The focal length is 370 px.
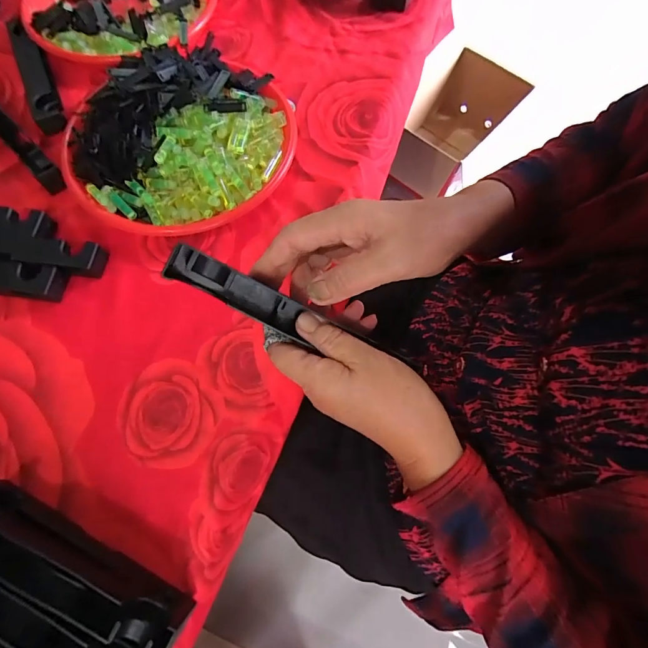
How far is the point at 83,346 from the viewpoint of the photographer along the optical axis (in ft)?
1.183

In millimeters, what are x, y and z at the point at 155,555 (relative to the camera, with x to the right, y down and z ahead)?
(-141, 193, 308)

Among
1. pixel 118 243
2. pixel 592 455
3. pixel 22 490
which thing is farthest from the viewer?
pixel 118 243

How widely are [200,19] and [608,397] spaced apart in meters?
0.626

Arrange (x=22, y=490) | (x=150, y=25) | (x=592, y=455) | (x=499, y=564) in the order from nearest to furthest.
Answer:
(x=592, y=455) → (x=499, y=564) → (x=22, y=490) → (x=150, y=25)

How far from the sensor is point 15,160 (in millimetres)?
423

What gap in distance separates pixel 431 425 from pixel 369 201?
0.490 feet

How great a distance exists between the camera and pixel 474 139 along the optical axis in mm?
1175

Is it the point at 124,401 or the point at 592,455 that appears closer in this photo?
the point at 592,455

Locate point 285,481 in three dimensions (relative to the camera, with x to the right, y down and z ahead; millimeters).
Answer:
(-40, 164, 386)

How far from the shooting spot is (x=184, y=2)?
1.632 feet

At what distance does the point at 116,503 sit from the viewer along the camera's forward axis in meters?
0.318

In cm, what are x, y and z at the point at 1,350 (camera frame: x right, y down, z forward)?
(-31.1, 2.6, 35.7)

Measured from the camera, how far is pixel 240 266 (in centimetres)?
38.9

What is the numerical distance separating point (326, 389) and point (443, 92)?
47.76 inches

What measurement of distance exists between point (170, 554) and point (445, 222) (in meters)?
0.337

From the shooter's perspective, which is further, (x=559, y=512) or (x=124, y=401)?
(x=124, y=401)

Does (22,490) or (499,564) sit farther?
(22,490)

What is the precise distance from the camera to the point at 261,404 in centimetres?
34.6

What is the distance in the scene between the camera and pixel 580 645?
0.213m

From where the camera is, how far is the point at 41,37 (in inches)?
18.46

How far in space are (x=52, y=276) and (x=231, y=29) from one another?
1.379 feet

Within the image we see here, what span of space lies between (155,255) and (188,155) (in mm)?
111
